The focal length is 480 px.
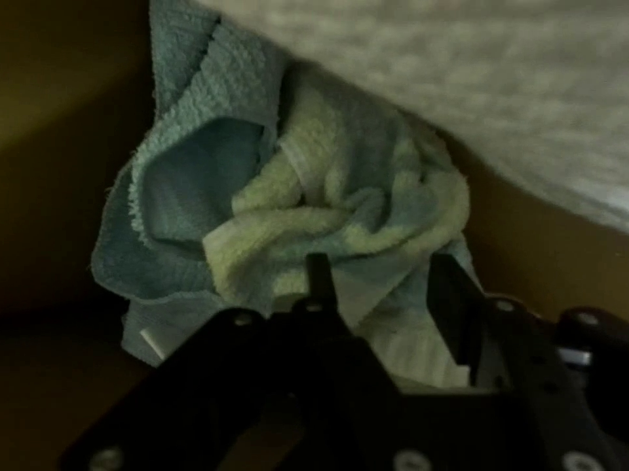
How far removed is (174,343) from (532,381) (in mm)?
192

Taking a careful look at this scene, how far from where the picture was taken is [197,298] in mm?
221

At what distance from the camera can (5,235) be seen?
20.6 centimetres

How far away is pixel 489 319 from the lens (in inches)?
4.82

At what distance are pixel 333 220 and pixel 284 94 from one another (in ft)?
0.187

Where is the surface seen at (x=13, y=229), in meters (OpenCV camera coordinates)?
(-0.133, -0.002, 0.208)

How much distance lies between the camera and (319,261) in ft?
0.520

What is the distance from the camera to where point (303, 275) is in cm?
18.3

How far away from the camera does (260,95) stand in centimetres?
17.7

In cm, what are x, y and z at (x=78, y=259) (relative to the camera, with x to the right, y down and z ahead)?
(-12.2, 1.2, 24.5)

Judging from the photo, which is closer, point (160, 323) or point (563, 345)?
point (563, 345)

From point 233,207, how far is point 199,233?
0.060 ft

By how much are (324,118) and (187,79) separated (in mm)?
76

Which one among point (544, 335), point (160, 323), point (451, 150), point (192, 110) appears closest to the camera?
point (544, 335)

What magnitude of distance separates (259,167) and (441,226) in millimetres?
83

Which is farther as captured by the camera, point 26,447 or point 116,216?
point 116,216

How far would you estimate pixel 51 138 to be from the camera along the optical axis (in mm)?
201

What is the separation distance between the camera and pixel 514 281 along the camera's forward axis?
0.703 ft

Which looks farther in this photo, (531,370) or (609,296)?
(609,296)

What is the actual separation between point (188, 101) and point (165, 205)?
4.0 centimetres

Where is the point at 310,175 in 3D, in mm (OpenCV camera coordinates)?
(-2, -23, 187)

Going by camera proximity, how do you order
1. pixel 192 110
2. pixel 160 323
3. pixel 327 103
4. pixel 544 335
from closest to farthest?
pixel 544 335, pixel 192 110, pixel 327 103, pixel 160 323

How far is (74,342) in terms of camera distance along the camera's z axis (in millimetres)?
246
